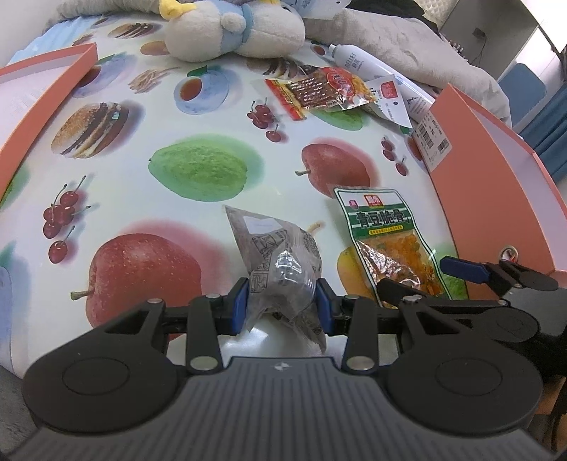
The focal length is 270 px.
grey blanket (x, y):
425,46
white spray can (x, y):
361,61
viewer distance to the surface at 95,132:
21.5 centimeters
pixel of the plush toy:
233,32
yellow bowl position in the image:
Not in frame
